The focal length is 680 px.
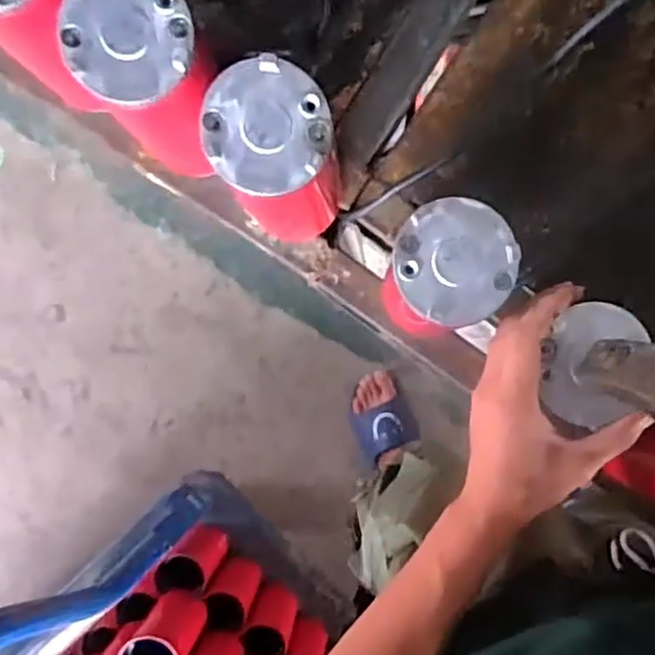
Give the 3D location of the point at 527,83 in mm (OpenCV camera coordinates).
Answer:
(167, -197, 586)

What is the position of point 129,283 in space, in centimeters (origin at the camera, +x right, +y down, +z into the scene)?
(-38.7, -7.6, 144.4)

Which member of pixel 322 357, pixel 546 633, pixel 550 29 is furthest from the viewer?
pixel 322 357

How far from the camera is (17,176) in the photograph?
147.9 cm

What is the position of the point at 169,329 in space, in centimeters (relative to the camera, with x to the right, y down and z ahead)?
(-31.6, 1.3, 144.8)

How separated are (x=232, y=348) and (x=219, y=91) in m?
1.038

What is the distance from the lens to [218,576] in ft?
3.502

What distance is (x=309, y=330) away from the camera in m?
1.414

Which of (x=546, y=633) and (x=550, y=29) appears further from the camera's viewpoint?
(x=550, y=29)

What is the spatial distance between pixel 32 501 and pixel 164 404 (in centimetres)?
35.0

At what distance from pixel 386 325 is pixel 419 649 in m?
0.286

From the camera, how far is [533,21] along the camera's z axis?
58.6 centimetres

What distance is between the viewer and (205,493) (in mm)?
1152

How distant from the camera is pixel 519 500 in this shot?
0.414 m

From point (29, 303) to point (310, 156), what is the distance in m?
1.207

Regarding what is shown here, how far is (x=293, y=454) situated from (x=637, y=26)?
104.7 cm

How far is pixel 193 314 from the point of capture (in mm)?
1438

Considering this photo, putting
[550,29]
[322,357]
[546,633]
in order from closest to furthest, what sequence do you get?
[546,633], [550,29], [322,357]

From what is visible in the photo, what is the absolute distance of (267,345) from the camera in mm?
1426

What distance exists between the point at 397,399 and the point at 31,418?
75.8cm

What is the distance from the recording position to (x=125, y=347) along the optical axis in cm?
145.7

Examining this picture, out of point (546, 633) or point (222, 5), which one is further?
point (222, 5)
